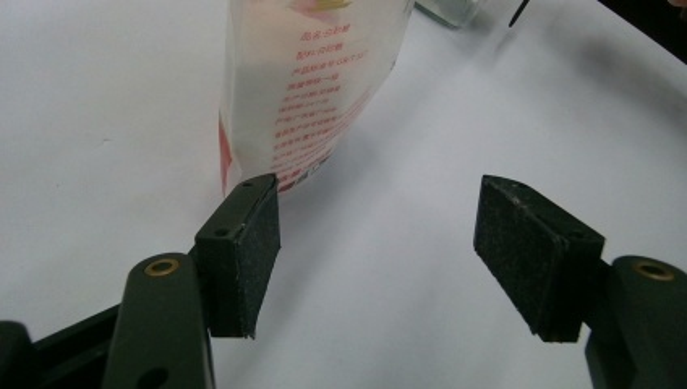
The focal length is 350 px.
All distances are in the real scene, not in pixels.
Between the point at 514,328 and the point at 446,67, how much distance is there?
19.6 centimetres

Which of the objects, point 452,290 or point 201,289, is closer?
point 201,289

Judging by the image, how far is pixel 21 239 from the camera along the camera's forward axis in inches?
5.62

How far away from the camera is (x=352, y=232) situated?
0.19 m

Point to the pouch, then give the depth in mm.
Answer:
(313,80), 103 mm

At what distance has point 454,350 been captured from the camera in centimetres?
17.7

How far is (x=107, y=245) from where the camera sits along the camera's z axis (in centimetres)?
15.1

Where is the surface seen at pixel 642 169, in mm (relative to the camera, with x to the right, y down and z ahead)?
(257, -22, 300)

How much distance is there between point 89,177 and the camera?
162 mm

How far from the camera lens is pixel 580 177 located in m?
0.27

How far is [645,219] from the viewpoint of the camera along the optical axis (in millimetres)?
273

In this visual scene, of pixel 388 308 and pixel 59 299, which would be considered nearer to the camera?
pixel 59 299

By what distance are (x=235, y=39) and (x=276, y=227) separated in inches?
2.04

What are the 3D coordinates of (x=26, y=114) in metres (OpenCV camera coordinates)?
(-0.150, -0.038, 0.166)

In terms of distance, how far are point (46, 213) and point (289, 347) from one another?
0.12m

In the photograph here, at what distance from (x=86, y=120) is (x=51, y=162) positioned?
0.03 m

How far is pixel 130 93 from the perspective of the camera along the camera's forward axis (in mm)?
187

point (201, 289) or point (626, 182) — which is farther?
point (626, 182)
